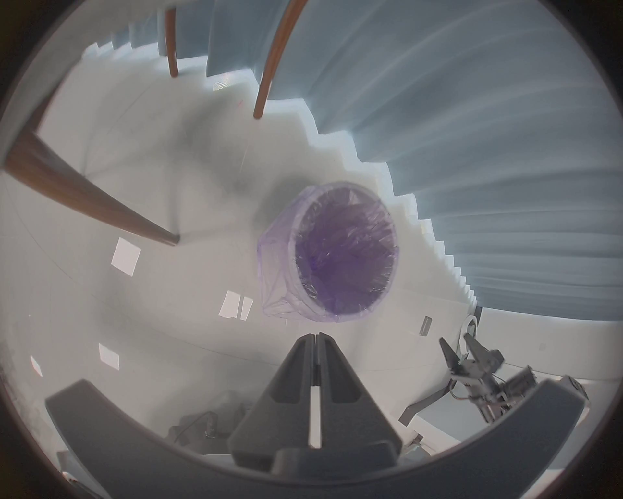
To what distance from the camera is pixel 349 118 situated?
42.4cm

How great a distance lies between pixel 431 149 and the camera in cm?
43.0

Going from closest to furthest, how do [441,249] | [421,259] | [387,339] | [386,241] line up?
[386,241] → [387,339] → [421,259] → [441,249]

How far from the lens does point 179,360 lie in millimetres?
323

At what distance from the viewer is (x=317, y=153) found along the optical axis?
0.507 meters

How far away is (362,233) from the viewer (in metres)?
0.314

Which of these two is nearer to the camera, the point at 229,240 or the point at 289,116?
the point at 229,240

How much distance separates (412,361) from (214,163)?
131.7cm

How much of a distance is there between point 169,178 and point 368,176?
65.8cm

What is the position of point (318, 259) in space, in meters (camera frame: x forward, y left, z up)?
(0.392, -0.016, -0.023)

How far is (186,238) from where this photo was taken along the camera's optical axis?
34.8cm

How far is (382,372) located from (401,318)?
0.286 m

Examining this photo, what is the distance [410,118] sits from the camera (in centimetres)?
32.8

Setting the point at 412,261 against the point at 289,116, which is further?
the point at 412,261

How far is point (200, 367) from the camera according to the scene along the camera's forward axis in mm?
347

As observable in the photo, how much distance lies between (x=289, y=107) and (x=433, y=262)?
104.0cm

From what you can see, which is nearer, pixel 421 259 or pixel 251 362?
pixel 251 362

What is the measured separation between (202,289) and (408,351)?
101.5cm

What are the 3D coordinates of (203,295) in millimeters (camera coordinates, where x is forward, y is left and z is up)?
(366, 269, -114)

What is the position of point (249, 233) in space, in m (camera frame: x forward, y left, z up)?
(0.418, 0.161, 0.043)

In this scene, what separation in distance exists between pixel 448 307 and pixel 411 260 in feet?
2.304

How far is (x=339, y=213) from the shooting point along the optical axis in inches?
12.36

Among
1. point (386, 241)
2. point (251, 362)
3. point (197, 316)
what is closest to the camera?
point (386, 241)
